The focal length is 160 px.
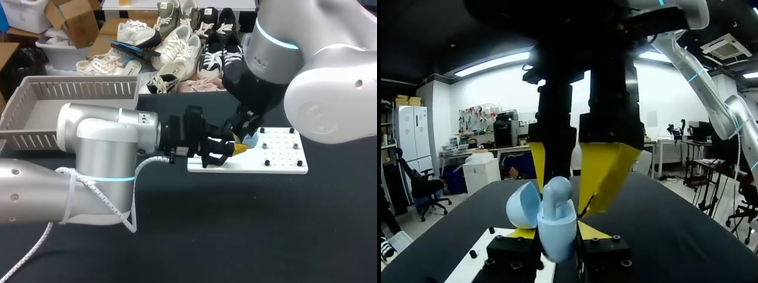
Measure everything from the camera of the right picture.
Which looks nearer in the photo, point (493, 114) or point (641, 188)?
point (641, 188)

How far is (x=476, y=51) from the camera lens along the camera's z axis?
2.579 metres

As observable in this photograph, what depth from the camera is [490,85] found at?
3.095 m

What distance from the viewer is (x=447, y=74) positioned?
2724 millimetres

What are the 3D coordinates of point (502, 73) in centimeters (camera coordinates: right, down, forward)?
(-144.0, -154.0, 308.4)

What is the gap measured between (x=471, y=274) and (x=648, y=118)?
3130 millimetres

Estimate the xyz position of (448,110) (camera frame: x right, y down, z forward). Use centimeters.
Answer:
(-293.5, -89.0, 306.0)

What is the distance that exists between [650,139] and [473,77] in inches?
154.23

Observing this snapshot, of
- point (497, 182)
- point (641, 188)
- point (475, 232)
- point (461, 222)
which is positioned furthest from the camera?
point (497, 182)

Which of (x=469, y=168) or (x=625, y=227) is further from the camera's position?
(x=469, y=168)

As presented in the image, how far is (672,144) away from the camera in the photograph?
9.994 ft

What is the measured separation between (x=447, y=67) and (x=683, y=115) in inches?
213.97

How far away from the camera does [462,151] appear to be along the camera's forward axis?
8.794ft

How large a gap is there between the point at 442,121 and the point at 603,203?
4055mm

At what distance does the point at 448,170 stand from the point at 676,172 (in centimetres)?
473.1

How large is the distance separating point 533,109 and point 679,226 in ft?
10.132

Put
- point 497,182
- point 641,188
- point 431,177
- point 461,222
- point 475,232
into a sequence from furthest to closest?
point 431,177 → point 497,182 → point 641,188 → point 461,222 → point 475,232

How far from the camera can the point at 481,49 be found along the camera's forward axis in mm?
2577

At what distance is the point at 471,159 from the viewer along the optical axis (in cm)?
198.6

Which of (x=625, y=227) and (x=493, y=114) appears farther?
(x=493, y=114)

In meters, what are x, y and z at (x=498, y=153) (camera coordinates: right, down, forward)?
(-1.234, 0.184, 2.616)

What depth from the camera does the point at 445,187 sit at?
7.613 ft

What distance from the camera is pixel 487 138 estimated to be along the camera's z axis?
3.080 m
